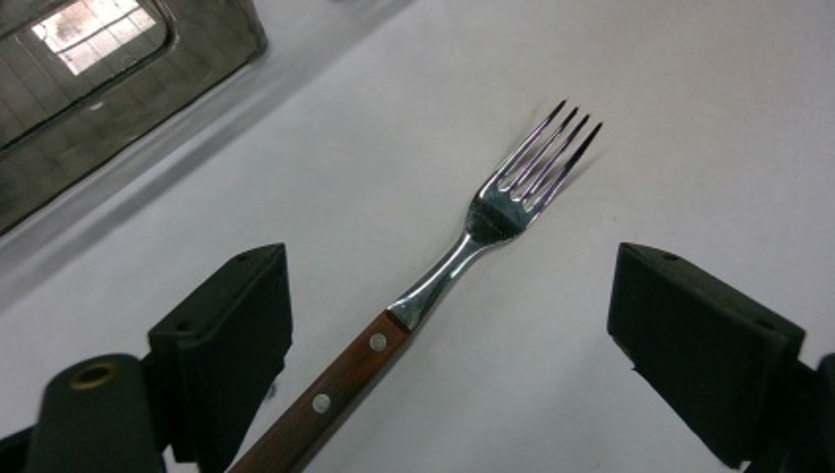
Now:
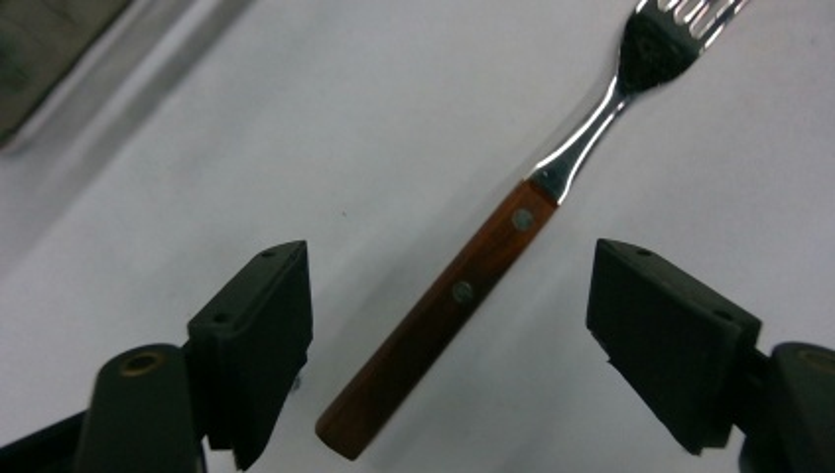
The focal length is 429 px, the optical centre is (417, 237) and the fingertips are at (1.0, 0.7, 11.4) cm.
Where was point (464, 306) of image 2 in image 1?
[326, 415]
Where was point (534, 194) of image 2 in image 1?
[389, 321]
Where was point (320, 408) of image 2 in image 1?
out of view
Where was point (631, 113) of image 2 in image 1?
[478, 263]
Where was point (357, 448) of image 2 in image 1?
out of view
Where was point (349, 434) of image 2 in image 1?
out of view
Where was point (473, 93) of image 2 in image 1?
[354, 240]
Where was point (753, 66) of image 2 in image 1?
[572, 234]
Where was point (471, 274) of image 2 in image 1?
[331, 388]
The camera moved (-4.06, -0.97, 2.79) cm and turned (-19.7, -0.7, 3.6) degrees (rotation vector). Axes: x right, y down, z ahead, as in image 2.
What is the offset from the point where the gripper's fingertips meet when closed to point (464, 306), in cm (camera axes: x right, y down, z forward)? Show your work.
Match in image 1: (326, 415)
Lens distortion: small
Without the rotation = (326, 415) rotated by (19.7, 0.7, -3.6) degrees = (344, 263)
Parallax in x = 344 - 464 = -120 px
Pixels from centre = 344 - 417 = -73 px
Depth = (focal length * move right - pixels from centre * move ahead) / parallax = (429 * (-4.06) - (-73) * 2.79) / (-120) = (-1741.74 - (-203.67)) / (-120) = -1538.07 / (-120) = 12.8 cm
Right of the camera = (x - centre x) * depth / focal length = (464 - 417) * 12.8 / 429 = 1.4 cm
Down from the camera = (y - centre y) * depth / focal length = (306 - 237) * 12.8 / 429 = 2.1 cm
From the fingertips = (right, down, depth) - fingertips = (1.4, 2.1, 12.8) - (1.0, 0.7, 11.4) = (0.4, 1.4, 1.4) cm
Is that point where the fingertips would close? maybe
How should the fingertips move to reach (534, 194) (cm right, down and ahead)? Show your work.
Match in image 1: (389, 321)
Lens distortion: small
Without the rotation = (389, 321) rotated by (19.7, 0.7, -3.6) degrees = (395, 173)
Parallax in x = 395 - 534 = -139 px
Pixels from centre = 395 - 417 = -22 px
Depth = (focal length * move right - pixels from centre * move ahead) / parallax = (429 * (-4.06) - (-22) * 2.79) / (-139) = (-1741.74 - (-61.38)) / (-139) = -1680.36 / (-139) = 12.1 cm
Right of the camera = (x - centre x) * depth / focal length = (534 - 417) * 12.1 / 429 = 3.3 cm
Down from the camera = (y - centre y) * depth / focal length = (194 - 237) * 12.1 / 429 = -1.2 cm
From the fingertips = (right, down, depth) - fingertips = (3.3, -1.2, 12.1) - (1.0, 0.7, 11.4) = (2.3, -1.9, 0.7) cm
Is that point where the fingertips would close? maybe
